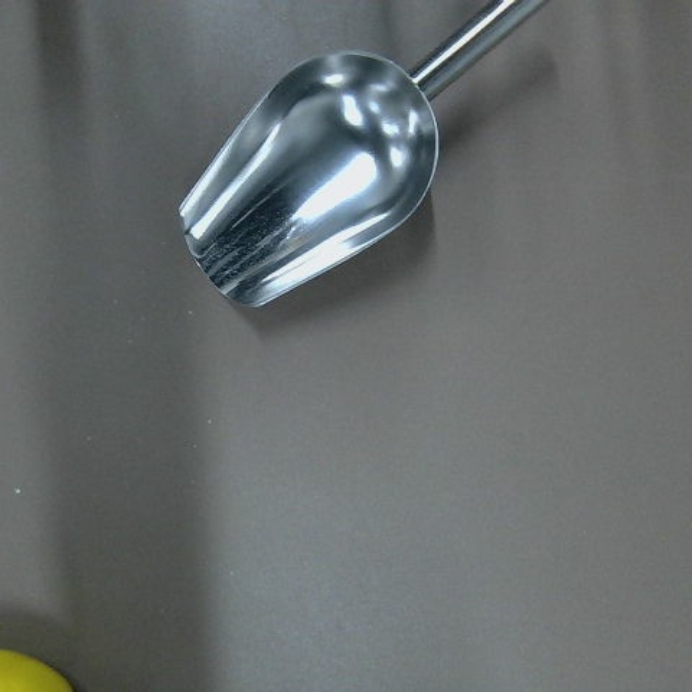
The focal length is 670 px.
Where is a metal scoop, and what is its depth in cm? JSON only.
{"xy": [312, 179], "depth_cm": 34.4}
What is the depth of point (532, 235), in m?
0.37
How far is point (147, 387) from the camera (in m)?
0.38
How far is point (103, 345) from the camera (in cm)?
38.2
